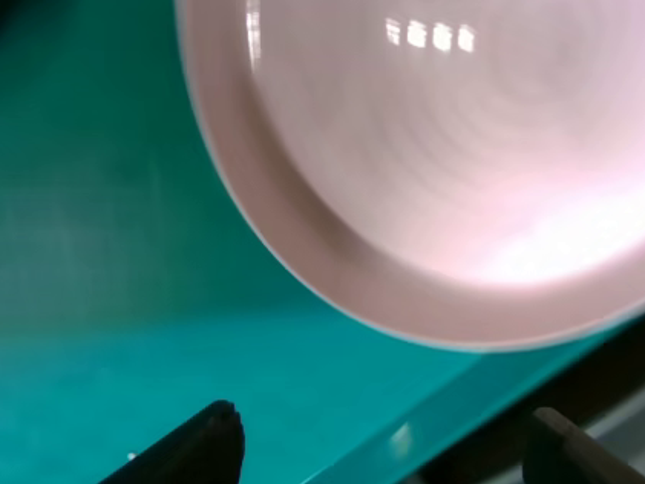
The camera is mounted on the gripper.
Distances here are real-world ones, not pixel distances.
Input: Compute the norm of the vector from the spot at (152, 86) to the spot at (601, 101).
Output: 12.8 cm
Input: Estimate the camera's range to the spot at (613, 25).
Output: 13.2 cm
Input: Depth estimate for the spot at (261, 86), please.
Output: 13.1 cm
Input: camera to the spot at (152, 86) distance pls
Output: 13.5 cm
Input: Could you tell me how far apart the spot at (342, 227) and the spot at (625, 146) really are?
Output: 9.4 cm
